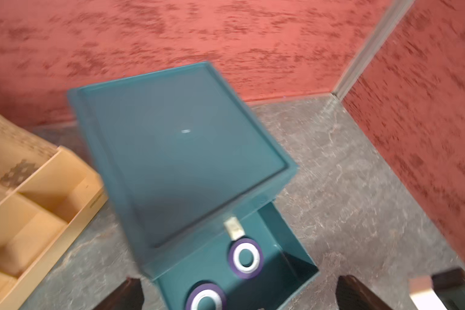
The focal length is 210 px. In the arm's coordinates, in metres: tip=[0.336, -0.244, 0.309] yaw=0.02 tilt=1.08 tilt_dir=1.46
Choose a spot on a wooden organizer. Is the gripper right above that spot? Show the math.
Wooden organizer: at (28, 195)
Going straight down, the gripper lands at: (203, 307)
Gap right in the picture ≈ -0.266 m
Gap up in the picture ≈ 0.129 m
Picture right, in the arm's axes = (cos(yaw), sin(yaw)) = (cos(0.02), sin(0.02)) = (1.000, 0.020)
Picture up, in the arm's axes = (-sin(yaw), cos(yaw)) = (-0.020, 1.000)
Move = gap right * picture right + gap up * picture up = -0.266 * (1.000, 0.020) + 0.129 * (-0.020, 1.000) = (-0.269, 0.124) m
New position = tip + move = (0.336, -0.244) + (-0.269, 0.124) = (0.067, -0.120) m
Distance to move = sqrt((-0.269)^2 + 0.124^2) = 0.296 m
Lined up (within 0.02 m)? 0.296 >= 0.02, so no
